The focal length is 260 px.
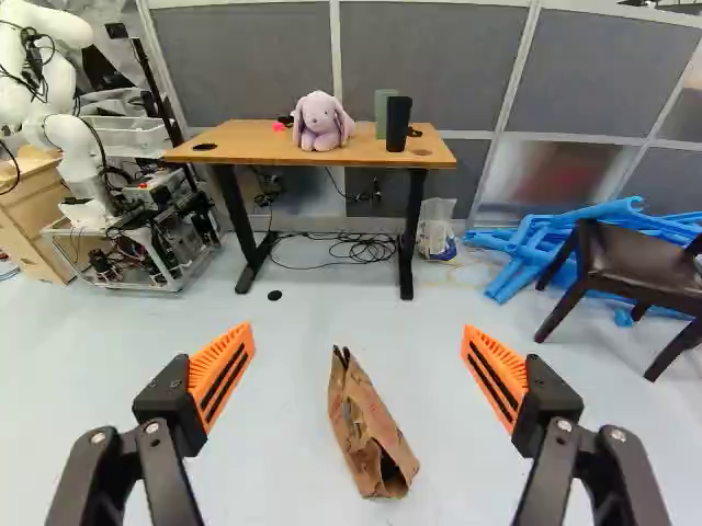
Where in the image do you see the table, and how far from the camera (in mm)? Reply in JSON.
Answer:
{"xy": [248, 136], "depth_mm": 1109}

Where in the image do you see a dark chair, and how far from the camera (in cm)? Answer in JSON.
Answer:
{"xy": [630, 264], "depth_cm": 90.3}

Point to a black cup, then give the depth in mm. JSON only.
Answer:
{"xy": [398, 125], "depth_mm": 942}

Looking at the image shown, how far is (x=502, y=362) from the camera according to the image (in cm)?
13.6

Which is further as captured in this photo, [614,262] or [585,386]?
[585,386]

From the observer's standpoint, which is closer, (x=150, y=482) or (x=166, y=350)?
(x=150, y=482)

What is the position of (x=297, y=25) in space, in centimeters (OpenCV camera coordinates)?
(-27.3, -109.5, 114.3)

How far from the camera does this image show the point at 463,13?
3.532 ft

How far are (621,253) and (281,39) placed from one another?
1.677 meters

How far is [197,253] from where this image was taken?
148.1 centimetres

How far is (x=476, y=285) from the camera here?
1446mm

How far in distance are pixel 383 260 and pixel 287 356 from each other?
78.9 cm

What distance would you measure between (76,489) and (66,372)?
1.473 metres

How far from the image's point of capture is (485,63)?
1.191m

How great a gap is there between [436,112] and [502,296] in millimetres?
995

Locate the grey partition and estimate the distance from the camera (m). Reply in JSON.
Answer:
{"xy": [438, 66], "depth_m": 1.207}

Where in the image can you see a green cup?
(383, 110)

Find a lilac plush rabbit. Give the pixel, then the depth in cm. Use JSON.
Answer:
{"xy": [320, 123], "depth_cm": 89.5}

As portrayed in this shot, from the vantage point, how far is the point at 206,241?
1.559 m

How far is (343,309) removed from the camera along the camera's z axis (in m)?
1.299

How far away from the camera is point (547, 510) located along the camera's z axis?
7.7cm

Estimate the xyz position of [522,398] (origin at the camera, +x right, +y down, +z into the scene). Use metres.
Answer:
(0.073, 0.056, 0.116)

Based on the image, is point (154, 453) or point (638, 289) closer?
point (154, 453)
